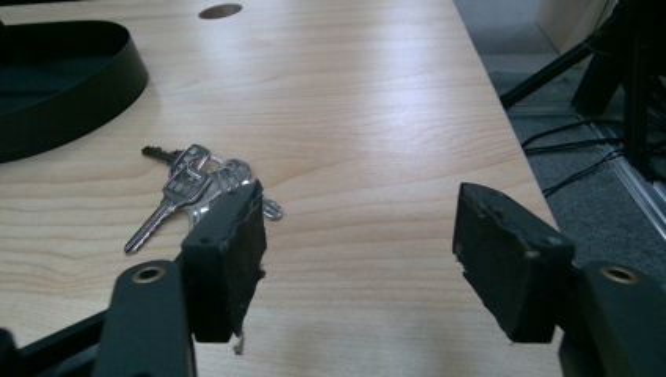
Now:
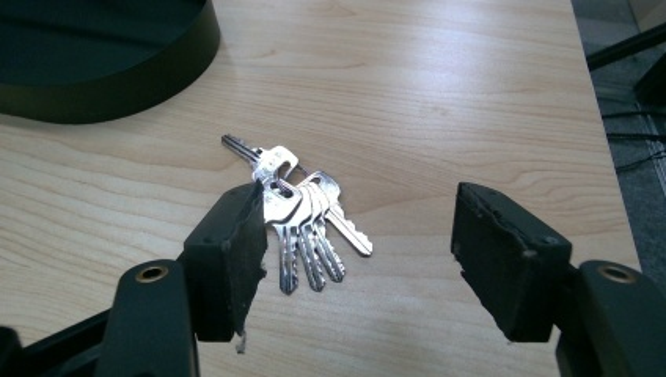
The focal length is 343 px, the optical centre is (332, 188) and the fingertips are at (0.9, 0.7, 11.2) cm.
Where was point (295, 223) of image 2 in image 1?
[205, 202]
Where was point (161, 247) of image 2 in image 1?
[73, 248]
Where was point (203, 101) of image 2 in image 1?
[127, 126]
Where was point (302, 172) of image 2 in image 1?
[216, 162]
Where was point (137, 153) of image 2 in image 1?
[58, 176]
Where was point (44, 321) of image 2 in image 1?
out of view
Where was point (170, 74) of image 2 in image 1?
[93, 105]
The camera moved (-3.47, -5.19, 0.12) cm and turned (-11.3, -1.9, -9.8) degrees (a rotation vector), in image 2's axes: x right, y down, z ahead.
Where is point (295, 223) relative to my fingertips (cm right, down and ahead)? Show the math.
Match in image 1: (205, 202)
Lens distortion: small
Without the rotation = (205, 202) rotated by (11.3, 1.9, 9.8) degrees = (221, 113)
Shift in y = 113 - 223 = -110 px
Pixels from centre = 113 - 188 = -75 px
Depth = (focal length · move down - pixels from centre · move ahead) / shift = (343 · (-5.19) - (-75) · 0.12) / (-110) = (-1780.17 - (-9)) / (-110) = -1771.17 / (-110) = 16.1 cm
Right of the camera = (x - centre x) · depth / focal length = (295 - 332) · 16.1 / 343 = -1.7 cm
Down from the camera = (y - centre y) · depth / focal length = (223 - 188) · 16.1 / 343 = 1.6 cm
From the fingertips = (right, down, depth) - fingertips = (-1.7, 1.6, 16.1) - (0.9, 0.7, 11.2) = (-2.6, 0.9, 4.9) cm
If I closed now, would that point be between the fingertips? no
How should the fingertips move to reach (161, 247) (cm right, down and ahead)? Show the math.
Match in image 1: (73, 248)
Lens distortion: small
Without the rotation = (73, 248) rotated by (11.3, 1.9, 9.8) degrees = (90, 137)
Shift in y = 137 - 247 = -110 px
Pixels from centre = 137 - 188 = -51 px
Depth = (focal length · move down - pixels from centre · move ahead) / shift = (343 · (-5.19) - (-51) · 0.12) / (-110) = (-1780.17 - (-6.12)) / (-110) = -1774.05 / (-110) = 16.1 cm
Right of the camera = (x - centre x) · depth / focal length = (161 - 332) · 16.1 / 343 = -8.0 cm
Down from the camera = (y - centre y) · depth / focal length = (247 - 188) · 16.1 / 343 = 2.8 cm
From the fingertips = (right, down, depth) - fingertips = (-8.0, 2.8, 16.1) - (0.9, 0.7, 11.2) = (-8.9, 2.1, 4.9) cm
If I closed now, would that point be between the fingertips? no
